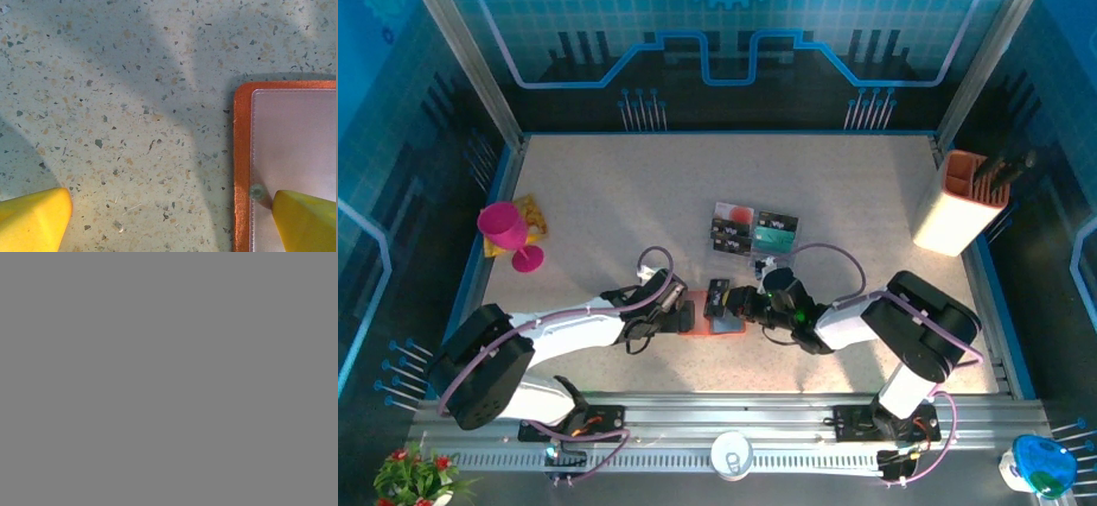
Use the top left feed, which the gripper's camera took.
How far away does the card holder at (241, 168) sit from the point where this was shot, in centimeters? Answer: 10.1 centimeters, roughly.
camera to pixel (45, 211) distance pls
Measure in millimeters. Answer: I'd estimate 77 millimeters.
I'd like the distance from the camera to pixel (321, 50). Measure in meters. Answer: 0.105 meters from the camera.
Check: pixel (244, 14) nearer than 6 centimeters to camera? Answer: Nope
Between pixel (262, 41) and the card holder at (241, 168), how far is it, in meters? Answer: It comes to 0.065 meters.
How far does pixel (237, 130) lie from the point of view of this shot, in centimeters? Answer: The camera is 10.0 centimeters from pixel (237, 130).
